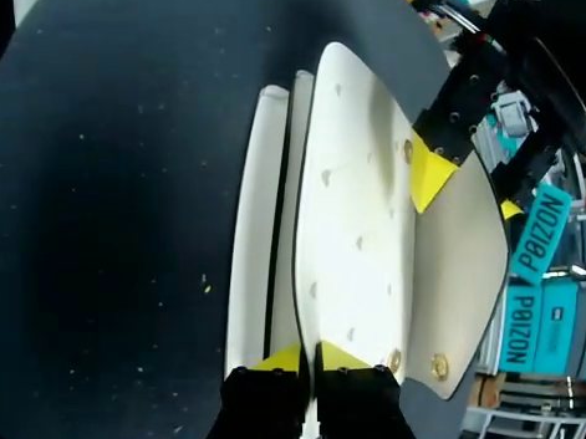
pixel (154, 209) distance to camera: 11 cm.
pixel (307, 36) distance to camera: 19 cm.
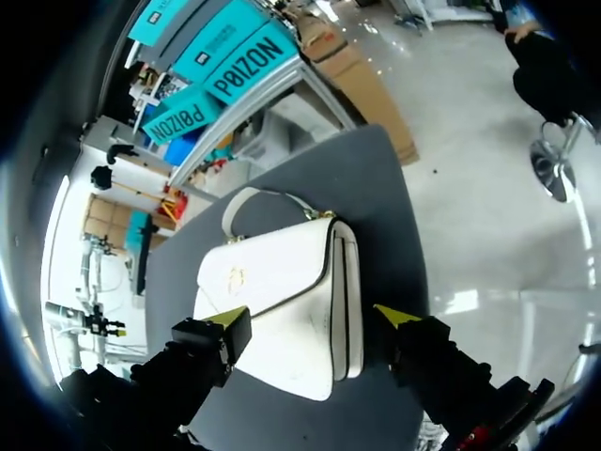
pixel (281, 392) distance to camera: 18 cm.
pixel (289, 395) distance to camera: 17 cm.
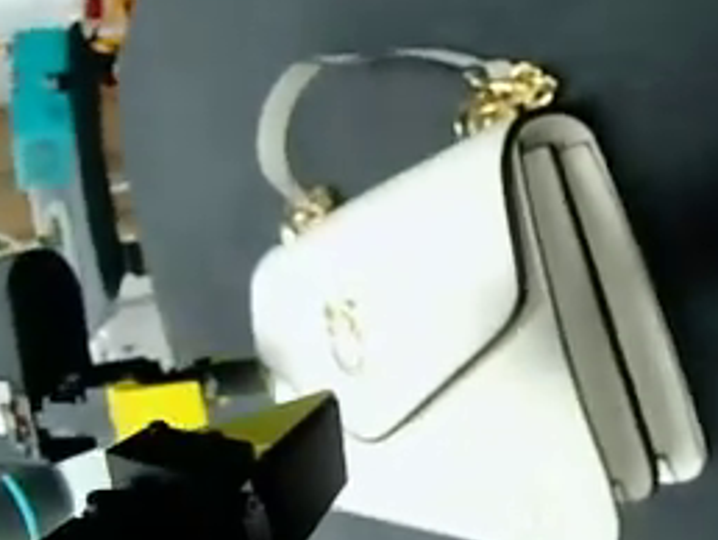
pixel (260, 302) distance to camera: 30 cm.
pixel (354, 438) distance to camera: 24 cm.
